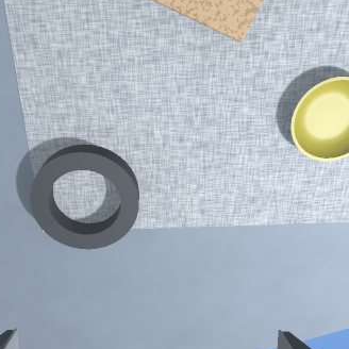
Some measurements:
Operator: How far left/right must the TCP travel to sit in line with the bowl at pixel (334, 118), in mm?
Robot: 187 mm to the right.
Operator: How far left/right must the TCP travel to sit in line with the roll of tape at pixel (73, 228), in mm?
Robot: 82 mm to the left.
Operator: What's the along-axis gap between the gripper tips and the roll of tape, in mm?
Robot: 267 mm.
